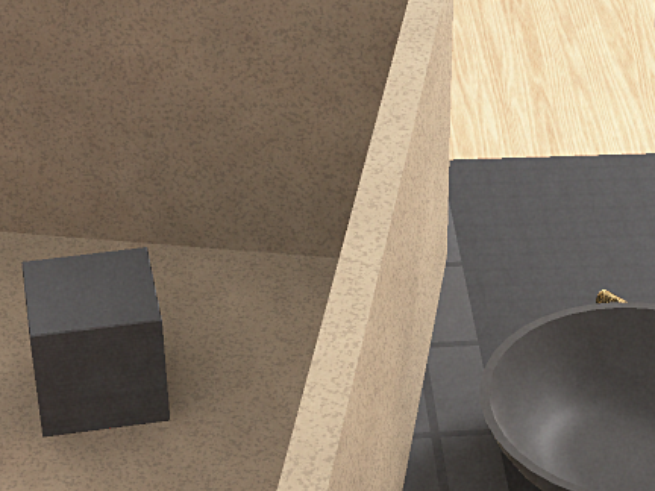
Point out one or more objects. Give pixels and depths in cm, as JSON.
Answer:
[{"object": "cube", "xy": [96, 341], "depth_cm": 59.0}, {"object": "bowl", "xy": [642, 411], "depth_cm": 61.2}]

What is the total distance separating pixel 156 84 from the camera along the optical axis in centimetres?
65.8

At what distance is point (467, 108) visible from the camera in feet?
7.032

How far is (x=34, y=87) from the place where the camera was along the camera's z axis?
666 millimetres

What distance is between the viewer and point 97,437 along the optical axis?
607mm

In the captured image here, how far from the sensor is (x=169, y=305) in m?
0.665

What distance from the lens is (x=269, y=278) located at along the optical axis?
2.223 ft

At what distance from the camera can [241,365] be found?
63.6 cm
